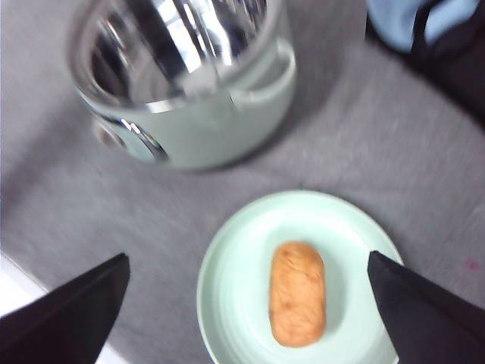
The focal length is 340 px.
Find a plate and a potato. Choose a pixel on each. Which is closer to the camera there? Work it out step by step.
Plate: at (233, 284), depth ≈ 35.6 cm
Potato: at (297, 288), depth ≈ 30.2 cm
Comparison: 30.2 < 35.6
Closer: potato
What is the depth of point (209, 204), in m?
0.413
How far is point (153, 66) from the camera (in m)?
0.447
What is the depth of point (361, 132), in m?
0.410
